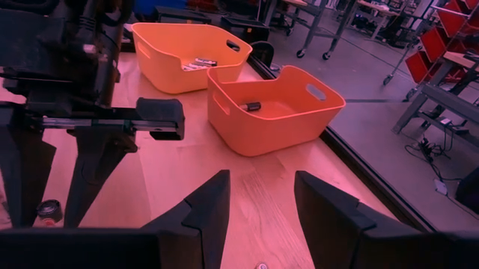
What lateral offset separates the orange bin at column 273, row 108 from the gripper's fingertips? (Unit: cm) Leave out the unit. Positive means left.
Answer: -5.1
